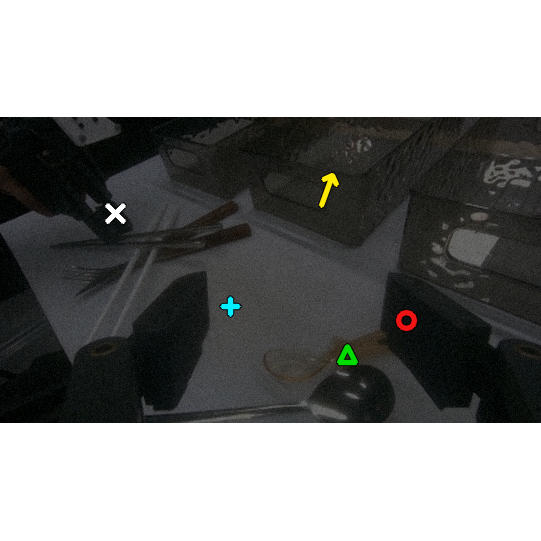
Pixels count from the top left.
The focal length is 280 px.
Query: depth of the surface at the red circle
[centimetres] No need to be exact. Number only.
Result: 9
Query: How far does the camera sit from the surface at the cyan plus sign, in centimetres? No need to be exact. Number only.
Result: 25
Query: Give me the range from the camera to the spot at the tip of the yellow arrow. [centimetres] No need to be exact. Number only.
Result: 23
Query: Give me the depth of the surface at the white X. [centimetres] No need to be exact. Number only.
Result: 33
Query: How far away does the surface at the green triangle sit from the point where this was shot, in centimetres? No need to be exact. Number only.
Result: 19
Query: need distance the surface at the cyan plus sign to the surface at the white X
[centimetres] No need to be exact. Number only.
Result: 20
